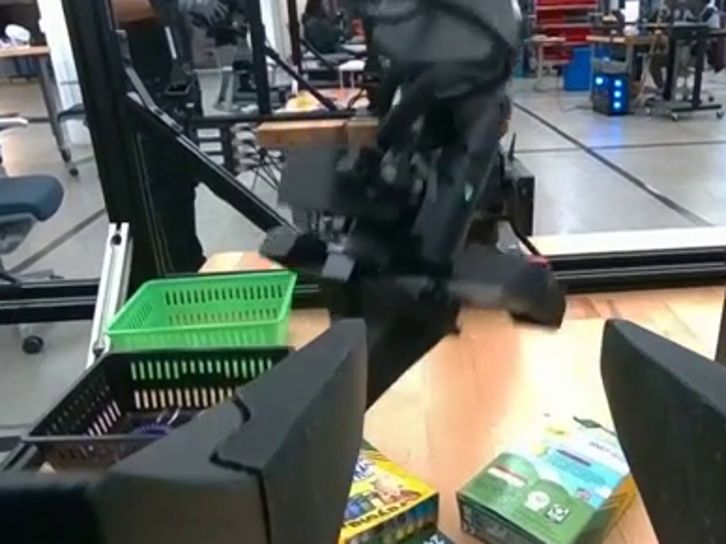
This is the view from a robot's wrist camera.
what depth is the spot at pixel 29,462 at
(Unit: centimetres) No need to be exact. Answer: Approx. 47 centimetres
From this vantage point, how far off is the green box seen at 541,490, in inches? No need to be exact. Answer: Approx. 14 inches
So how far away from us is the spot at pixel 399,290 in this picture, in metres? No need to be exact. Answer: Approx. 0.31 metres
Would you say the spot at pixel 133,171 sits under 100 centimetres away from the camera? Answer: Yes
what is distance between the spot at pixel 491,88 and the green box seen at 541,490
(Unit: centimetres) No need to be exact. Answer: Approx. 23 centimetres
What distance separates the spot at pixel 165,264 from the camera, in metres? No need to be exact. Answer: Approx. 0.70 metres
